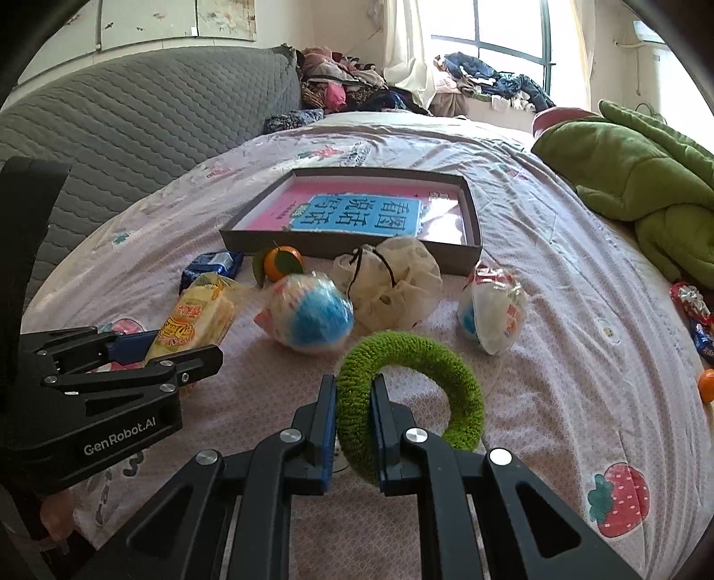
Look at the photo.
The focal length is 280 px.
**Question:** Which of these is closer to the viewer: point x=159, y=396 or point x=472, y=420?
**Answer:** point x=159, y=396

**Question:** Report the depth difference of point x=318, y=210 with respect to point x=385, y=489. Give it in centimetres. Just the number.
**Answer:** 30.1

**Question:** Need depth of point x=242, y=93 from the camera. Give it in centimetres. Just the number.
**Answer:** 88.0

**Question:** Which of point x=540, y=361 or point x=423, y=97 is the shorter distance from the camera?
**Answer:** point x=540, y=361

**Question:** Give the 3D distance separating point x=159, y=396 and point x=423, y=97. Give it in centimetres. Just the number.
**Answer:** 252.1

